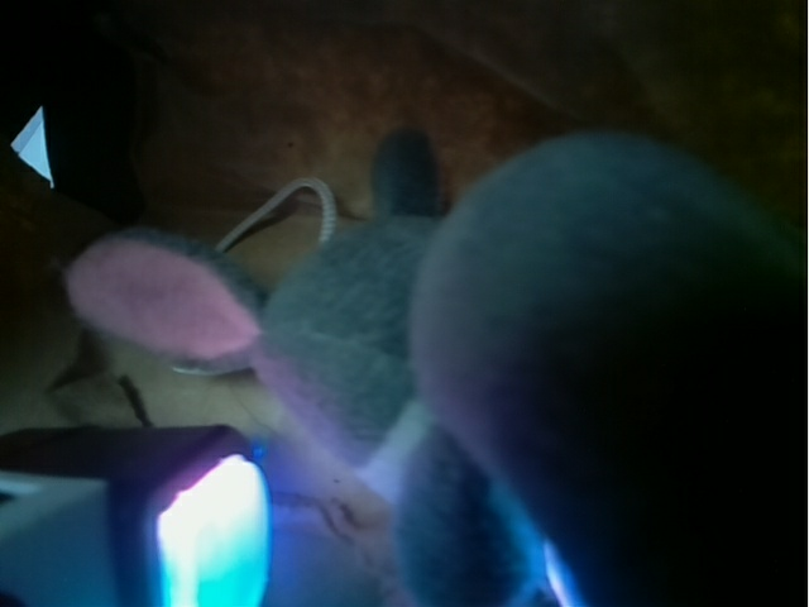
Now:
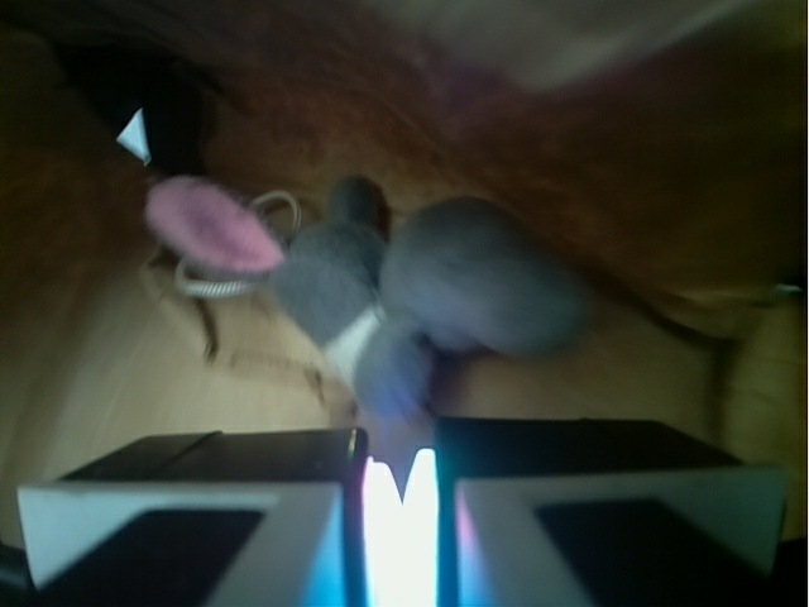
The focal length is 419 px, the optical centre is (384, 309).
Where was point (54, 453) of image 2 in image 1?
out of view
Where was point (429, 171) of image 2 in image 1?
[484, 162]
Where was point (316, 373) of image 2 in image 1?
[343, 502]
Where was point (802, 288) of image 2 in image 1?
out of view
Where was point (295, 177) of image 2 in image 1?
[282, 188]
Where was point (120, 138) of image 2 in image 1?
[15, 146]
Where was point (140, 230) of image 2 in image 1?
[41, 291]
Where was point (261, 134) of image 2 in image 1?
[227, 124]
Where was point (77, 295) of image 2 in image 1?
out of view
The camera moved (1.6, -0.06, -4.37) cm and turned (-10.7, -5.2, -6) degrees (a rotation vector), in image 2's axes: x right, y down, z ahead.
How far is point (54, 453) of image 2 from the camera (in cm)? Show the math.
Match in image 1: out of view, so can't triangulate
Depth: about 11.1 cm
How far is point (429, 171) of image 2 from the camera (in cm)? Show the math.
Match in image 1: (484, 162)
Lens distortion: small
Without the rotation = (484, 162) rotated by (10.7, 5.2, 6) degrees = (557, 76)
Disparity in x = 557 - 429 = 128 px
Pixels from centre = 557 - 384 = 173 px
Depth = (focal length * move right - pixels from centre * move ahead) / disparity = (419 * 1.6 - 173 * (-4.37)) / 128 = (670.4 - (-756.01)) / 128 = 1426.41 / 128 = 11.1 cm
